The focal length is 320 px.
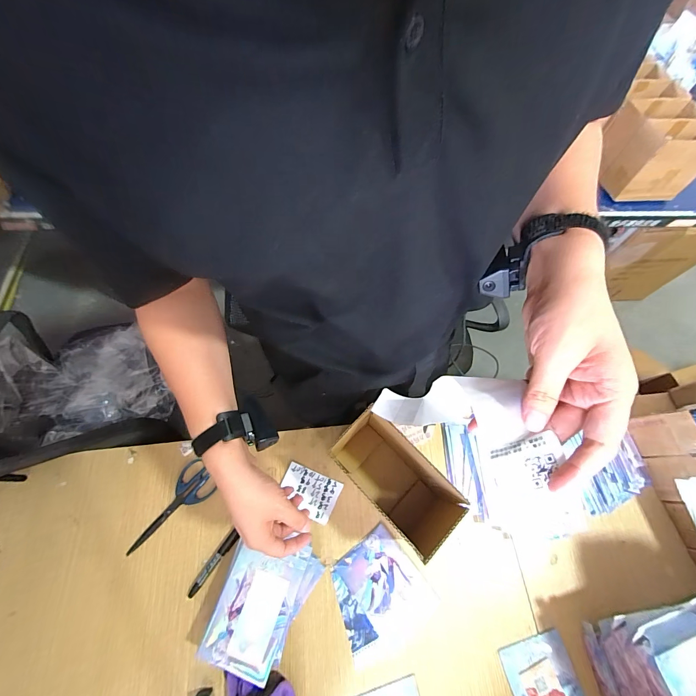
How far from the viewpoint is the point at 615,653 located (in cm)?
53.5

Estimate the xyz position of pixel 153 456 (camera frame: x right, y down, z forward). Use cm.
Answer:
(-41.4, 23.1, 68.8)

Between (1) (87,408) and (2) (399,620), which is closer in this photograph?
(2) (399,620)

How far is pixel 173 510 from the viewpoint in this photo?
645 mm

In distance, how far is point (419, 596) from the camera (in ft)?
1.994

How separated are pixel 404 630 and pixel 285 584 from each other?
23.6cm

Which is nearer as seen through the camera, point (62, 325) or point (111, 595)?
point (111, 595)

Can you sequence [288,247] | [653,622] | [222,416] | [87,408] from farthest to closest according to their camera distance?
[87,408], [653,622], [222,416], [288,247]

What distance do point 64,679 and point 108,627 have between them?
0.092 m

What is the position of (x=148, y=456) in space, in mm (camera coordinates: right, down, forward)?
(-425, 230, 688)

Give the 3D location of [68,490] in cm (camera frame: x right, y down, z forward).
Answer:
(-56.4, 28.7, 65.3)

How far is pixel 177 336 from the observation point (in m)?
0.381

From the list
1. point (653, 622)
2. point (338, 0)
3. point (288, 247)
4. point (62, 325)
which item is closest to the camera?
point (338, 0)

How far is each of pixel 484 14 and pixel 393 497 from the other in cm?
68.1

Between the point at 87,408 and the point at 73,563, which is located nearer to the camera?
the point at 73,563

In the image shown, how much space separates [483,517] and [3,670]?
88.5 cm

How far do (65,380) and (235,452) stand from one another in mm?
860

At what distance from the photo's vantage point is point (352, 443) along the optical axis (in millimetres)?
690

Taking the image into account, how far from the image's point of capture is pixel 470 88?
17.5 centimetres

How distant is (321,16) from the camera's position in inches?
5.61

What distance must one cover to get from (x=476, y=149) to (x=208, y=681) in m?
0.835

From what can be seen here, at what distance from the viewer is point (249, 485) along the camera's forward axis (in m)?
0.374

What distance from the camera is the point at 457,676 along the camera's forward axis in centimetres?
58.1
